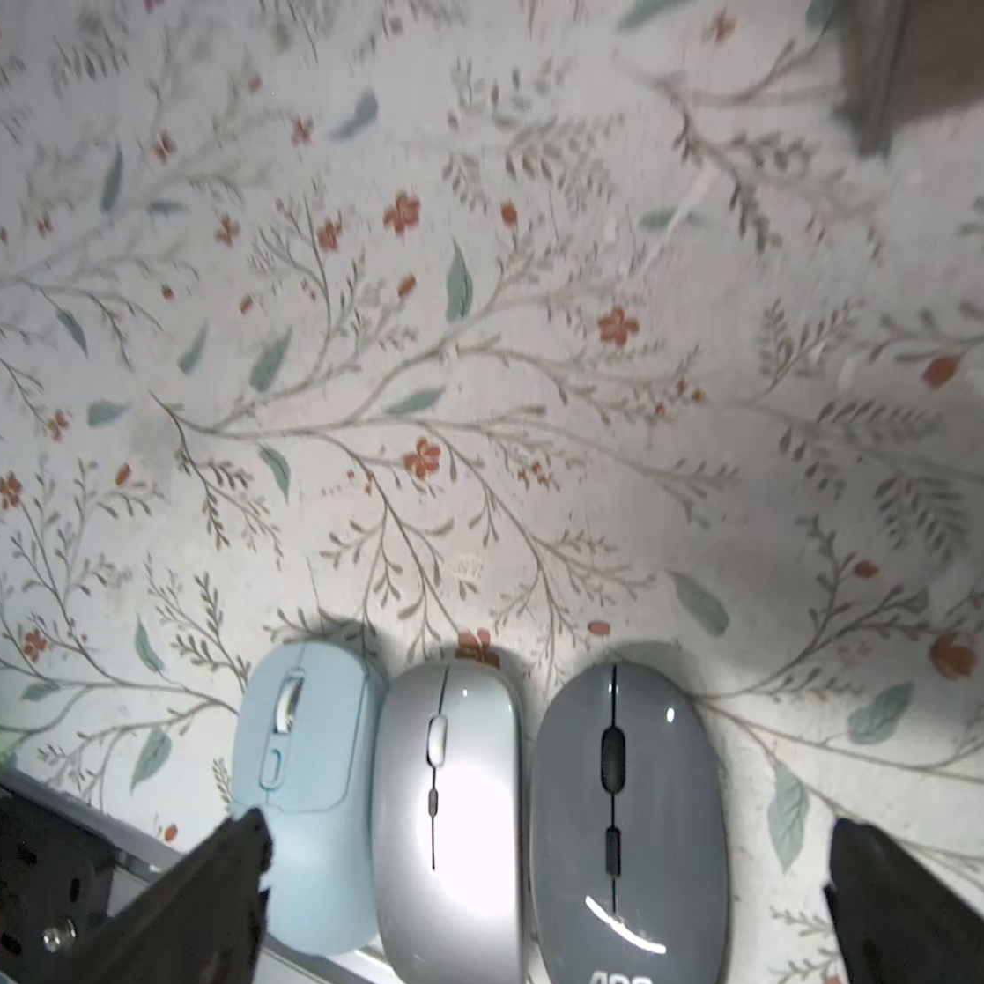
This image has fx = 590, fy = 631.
claw tip to the dark grey mouse @ (629, 834) distance (mm): 92
